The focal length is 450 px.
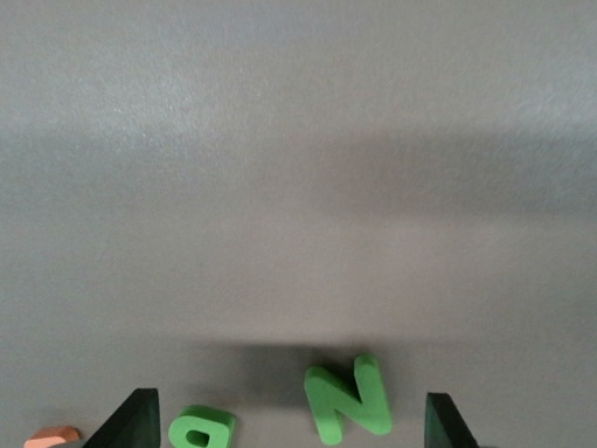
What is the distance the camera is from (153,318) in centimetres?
18.7

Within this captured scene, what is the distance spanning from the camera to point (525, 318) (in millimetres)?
170

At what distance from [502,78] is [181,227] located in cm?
13.0

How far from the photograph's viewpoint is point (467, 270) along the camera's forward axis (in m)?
0.169

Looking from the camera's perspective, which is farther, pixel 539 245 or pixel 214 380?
pixel 214 380

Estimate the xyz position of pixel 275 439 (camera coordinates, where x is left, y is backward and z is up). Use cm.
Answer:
(1.0, -19.1, -9.2)

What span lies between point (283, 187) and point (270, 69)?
0.042 m

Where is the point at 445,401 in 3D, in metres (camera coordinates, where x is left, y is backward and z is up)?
(-0.046, -0.135, -0.055)

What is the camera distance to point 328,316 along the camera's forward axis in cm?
17.8

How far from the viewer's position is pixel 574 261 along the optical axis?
0.164 meters

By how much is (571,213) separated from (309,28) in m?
0.116

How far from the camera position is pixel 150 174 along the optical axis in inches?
6.92

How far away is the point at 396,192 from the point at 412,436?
0.103m

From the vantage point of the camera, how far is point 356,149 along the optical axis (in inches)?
6.52

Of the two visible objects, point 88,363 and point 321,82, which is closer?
point 321,82

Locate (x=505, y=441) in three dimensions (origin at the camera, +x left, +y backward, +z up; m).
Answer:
(-0.086, -0.179, -0.090)

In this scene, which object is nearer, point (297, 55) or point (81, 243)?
point (297, 55)

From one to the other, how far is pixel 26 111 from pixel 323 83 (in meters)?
0.112

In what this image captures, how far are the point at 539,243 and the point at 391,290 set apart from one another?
0.189 ft

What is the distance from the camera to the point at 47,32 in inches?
6.71

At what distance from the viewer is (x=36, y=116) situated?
6.95 inches
